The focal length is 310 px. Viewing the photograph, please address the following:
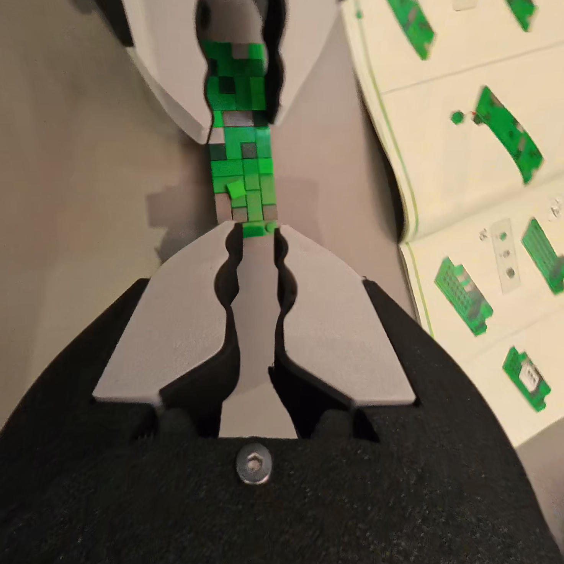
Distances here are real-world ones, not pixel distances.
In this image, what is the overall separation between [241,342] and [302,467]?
5.69 inches

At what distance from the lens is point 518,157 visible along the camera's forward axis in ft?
0.655

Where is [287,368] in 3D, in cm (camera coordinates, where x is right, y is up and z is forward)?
(0.1, -1.9, 7.2)

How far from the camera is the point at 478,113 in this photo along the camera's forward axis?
0.629 ft

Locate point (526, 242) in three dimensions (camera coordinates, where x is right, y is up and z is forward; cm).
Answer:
(17.7, 3.1, 24.0)

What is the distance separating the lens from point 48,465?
53 mm

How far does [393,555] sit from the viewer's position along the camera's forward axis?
46 millimetres

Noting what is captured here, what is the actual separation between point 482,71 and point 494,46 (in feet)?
0.063

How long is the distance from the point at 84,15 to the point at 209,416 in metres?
0.227

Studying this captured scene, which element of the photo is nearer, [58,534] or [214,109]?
[58,534]

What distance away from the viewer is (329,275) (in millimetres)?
98

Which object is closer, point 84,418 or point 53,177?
point 84,418

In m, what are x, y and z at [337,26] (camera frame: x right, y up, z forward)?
(0.030, 0.145, 0.164)

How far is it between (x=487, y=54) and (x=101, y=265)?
26.5cm

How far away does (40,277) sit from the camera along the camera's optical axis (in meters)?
0.151

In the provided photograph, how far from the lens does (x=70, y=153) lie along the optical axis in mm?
141

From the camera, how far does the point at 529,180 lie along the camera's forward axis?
0.207m

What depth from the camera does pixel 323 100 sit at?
17.2cm

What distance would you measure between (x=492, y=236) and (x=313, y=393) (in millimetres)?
220
